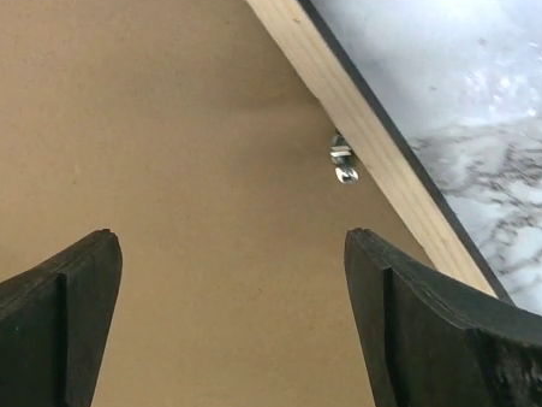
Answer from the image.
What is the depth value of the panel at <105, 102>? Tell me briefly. From the lens, the panel at <105, 102> is about 0.206 m away.
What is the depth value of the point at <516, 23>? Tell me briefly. From the lens, the point at <516, 23> is about 0.167 m away.
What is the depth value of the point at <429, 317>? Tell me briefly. From the lens, the point at <429, 317> is about 0.084 m away.
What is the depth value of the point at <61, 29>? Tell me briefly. From the lens, the point at <61, 29> is about 0.193 m away.
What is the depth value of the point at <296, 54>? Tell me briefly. From the lens, the point at <296, 54> is about 0.171 m away.
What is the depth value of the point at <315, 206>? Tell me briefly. From the lens, the point at <315, 206> is about 0.209 m away.
